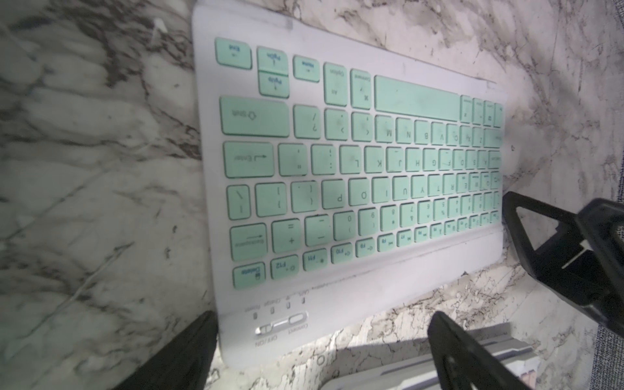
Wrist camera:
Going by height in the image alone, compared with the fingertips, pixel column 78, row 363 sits lower.
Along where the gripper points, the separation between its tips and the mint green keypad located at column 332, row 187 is 0.044 meters.
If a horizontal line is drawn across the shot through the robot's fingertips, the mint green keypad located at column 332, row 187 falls above it.
